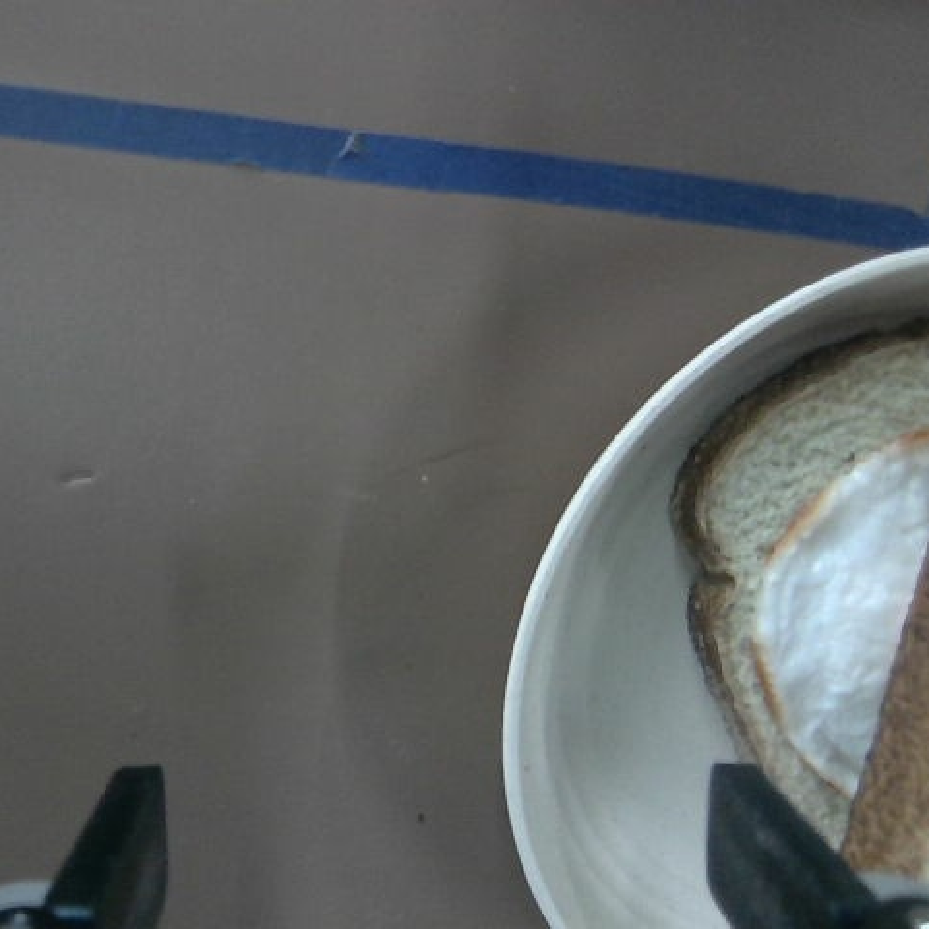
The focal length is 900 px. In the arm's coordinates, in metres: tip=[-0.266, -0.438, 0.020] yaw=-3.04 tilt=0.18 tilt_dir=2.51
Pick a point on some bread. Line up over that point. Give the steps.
Bread: pixel (877, 391)
Spot straight below the gripper: (405, 724)
Error right in the picture ≈ 0.082 m
Error up in the picture ≈ 0.069 m
Picture right, in the arm's axes = (cos(yaw), sin(yaw)) = (cos(-3.04), sin(-3.04)) = (-0.995, -0.101)
Picture up, in the arm's axes = (-sin(yaw), cos(yaw)) = (0.101, -0.995)
Move = error right * picture right + error up * picture up = 0.082 * (-0.995, -0.101) + 0.069 * (0.101, -0.995) = (-0.075, -0.077) m
Target = tip + move = (-0.266, -0.438) + (-0.075, -0.077) = (-0.341, -0.515) m
Length of the move = sqrt((-0.075)^2 + (-0.077)^2) = 0.107 m
Already lined up (within 0.02 m)? 0.107 >= 0.02, so no
